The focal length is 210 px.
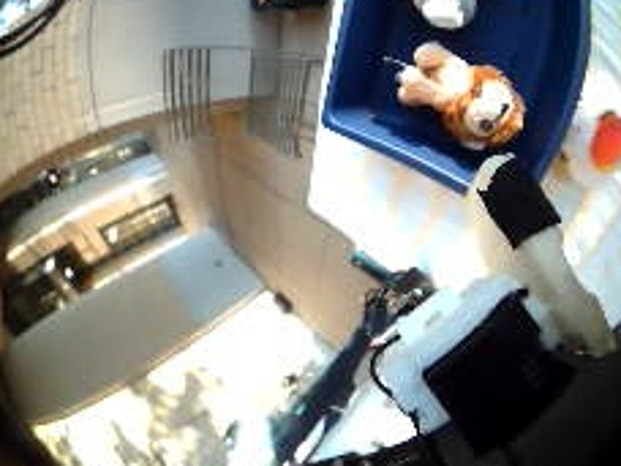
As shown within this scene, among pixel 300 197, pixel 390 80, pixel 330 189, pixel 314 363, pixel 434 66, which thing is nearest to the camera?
pixel 434 66

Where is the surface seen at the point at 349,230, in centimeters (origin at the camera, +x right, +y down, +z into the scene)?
(8.2, -0.4, 42.9)

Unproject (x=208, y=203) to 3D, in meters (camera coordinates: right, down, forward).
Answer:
(-1.940, -0.516, 3.681)

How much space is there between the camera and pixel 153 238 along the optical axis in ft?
13.622

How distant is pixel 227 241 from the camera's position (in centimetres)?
386.6

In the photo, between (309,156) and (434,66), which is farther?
(309,156)

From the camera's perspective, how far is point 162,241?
4.117 m

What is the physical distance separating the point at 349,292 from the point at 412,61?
1973 millimetres

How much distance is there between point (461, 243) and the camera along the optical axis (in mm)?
279

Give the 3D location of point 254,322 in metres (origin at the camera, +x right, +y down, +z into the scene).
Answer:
(-0.857, 1.408, 3.097)

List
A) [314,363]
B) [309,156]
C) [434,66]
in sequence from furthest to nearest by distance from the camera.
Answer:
[314,363]
[309,156]
[434,66]

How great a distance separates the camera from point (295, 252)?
2.283 meters

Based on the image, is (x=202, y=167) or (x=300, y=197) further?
(x=202, y=167)

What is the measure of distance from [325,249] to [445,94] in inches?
69.36

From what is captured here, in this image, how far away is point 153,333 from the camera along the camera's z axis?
2.685 m

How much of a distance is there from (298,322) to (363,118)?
3339 mm

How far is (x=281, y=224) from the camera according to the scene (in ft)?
7.190

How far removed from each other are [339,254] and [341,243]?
13.7cm

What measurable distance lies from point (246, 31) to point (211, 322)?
11.747 feet

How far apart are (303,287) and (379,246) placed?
229.2 cm

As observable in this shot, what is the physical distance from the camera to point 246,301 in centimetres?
329.9

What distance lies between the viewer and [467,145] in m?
0.184

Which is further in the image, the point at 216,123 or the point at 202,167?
the point at 202,167
